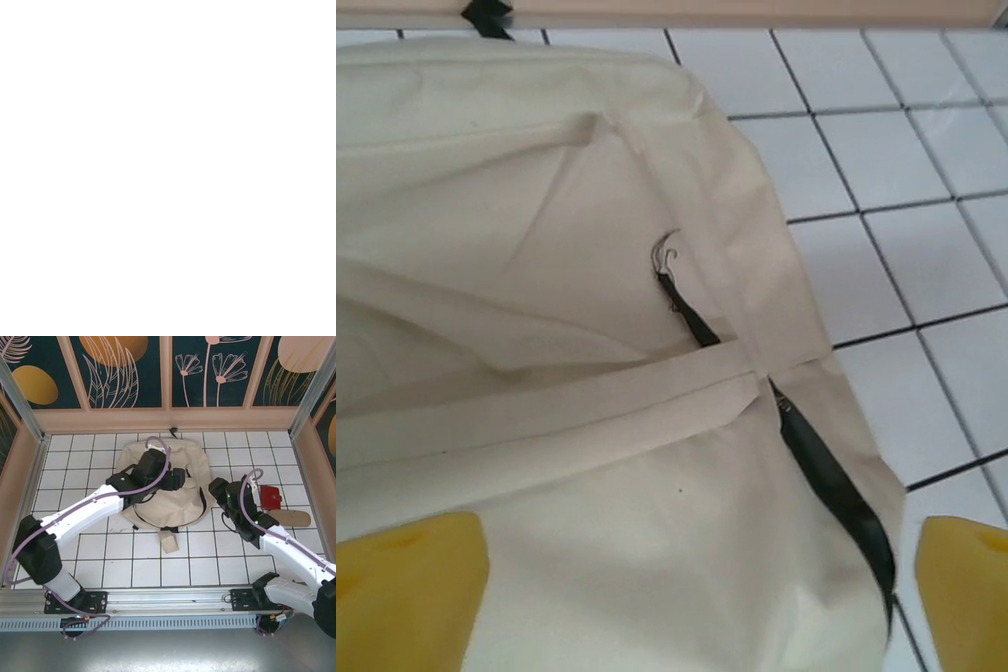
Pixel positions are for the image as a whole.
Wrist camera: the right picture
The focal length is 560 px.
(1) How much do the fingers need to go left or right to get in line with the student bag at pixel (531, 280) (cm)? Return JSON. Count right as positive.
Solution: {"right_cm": -8.2}
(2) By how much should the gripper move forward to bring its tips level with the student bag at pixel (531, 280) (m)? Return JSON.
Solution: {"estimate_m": 0.183}
